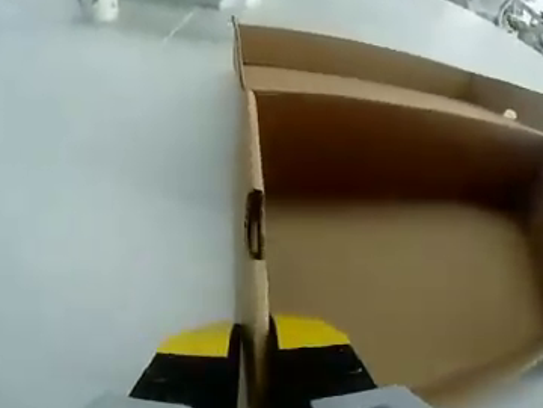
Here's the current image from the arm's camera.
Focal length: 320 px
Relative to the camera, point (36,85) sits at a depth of 10.0 in.
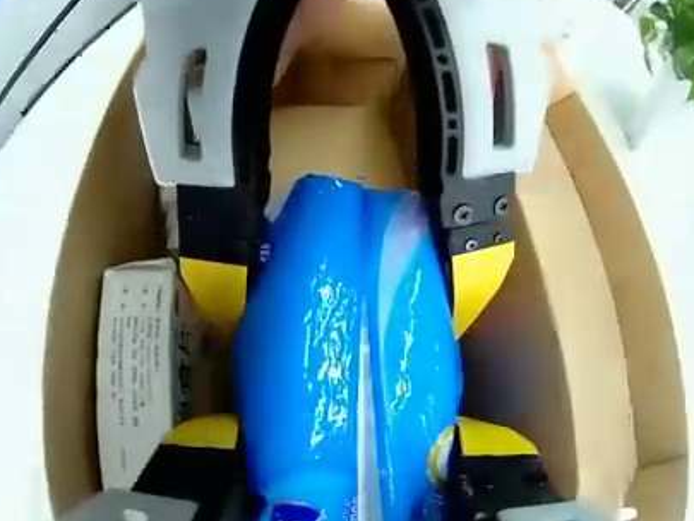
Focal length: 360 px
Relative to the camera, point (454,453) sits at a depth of 3.2 in.
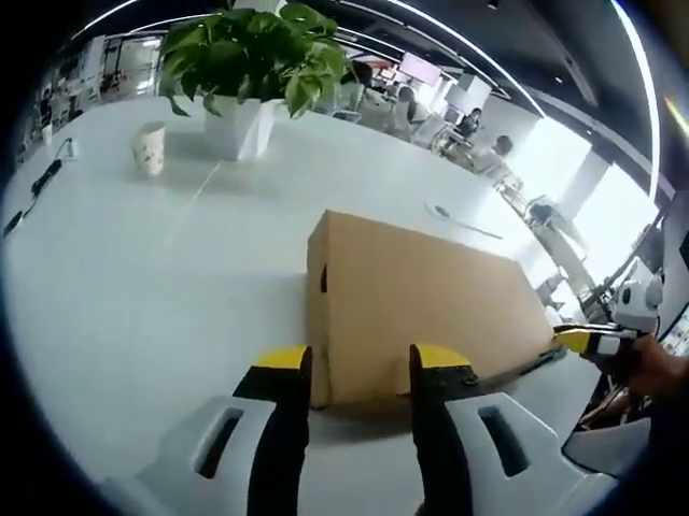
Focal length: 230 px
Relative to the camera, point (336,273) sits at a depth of 5.6 in.
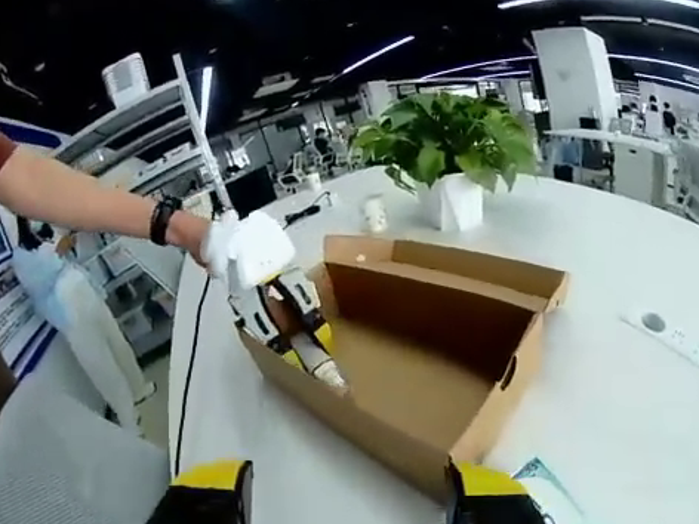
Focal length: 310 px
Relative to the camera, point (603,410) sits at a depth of 7.7 in.
